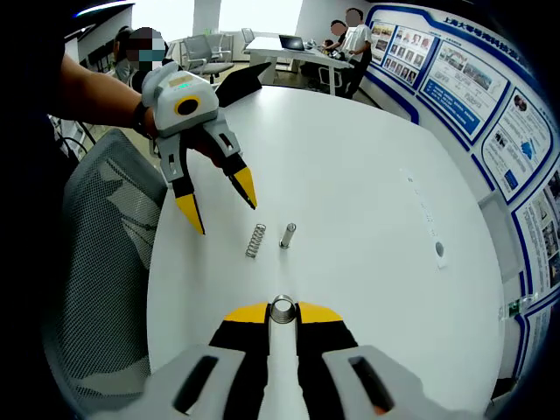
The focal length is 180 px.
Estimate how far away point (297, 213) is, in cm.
31.3
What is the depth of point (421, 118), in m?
1.737
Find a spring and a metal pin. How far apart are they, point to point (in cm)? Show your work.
Spring: pixel (251, 251), depth ≈ 26.4 cm
Metal pin: pixel (284, 244), depth ≈ 26.8 cm
Difference across the image ≈ 5.0 cm
Depth difference = 26.8 - 26.4 = 0.4 cm
Distance = √(difference across the image² + depth difference²) = √(5.0² + 0.4²) = 5.0 cm
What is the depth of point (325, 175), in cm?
37.2
